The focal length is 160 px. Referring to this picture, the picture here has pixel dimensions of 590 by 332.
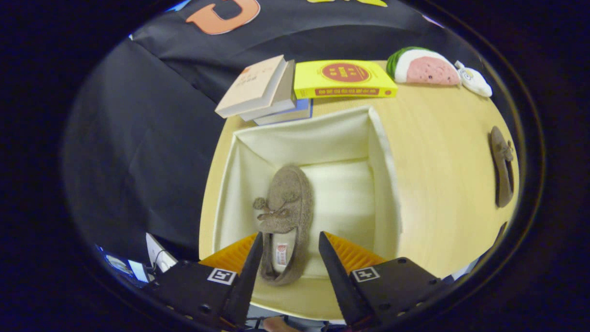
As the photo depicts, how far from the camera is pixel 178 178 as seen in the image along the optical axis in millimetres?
666

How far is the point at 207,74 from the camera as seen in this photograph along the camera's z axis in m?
0.58

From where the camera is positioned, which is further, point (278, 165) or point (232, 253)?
point (278, 165)

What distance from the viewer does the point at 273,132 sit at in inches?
7.95

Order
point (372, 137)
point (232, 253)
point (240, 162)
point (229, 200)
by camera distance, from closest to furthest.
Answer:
point (232, 253)
point (372, 137)
point (229, 200)
point (240, 162)

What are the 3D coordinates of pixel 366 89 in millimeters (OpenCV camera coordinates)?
(176, -216, 307)

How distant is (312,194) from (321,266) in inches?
6.04

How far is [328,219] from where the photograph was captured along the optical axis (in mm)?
247

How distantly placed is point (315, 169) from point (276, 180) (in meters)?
0.07

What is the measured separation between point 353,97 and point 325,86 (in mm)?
90

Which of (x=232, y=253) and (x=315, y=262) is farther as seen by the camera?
(x=315, y=262)

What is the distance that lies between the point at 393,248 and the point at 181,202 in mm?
934

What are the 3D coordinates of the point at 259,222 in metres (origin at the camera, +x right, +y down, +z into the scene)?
(-0.061, 0.109, 0.244)

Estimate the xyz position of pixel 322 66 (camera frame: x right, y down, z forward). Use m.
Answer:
(0.082, -0.335, 0.360)

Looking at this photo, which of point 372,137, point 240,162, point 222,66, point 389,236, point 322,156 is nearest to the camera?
point 389,236

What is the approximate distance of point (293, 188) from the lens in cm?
24.5

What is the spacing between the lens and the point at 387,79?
0.978 feet

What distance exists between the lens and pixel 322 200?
0.872 ft

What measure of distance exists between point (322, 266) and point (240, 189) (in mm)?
202

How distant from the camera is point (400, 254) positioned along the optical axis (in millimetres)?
174

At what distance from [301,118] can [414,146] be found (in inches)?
11.18

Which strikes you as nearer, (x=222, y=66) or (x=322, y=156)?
(x=322, y=156)

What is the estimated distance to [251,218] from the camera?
0.751 ft
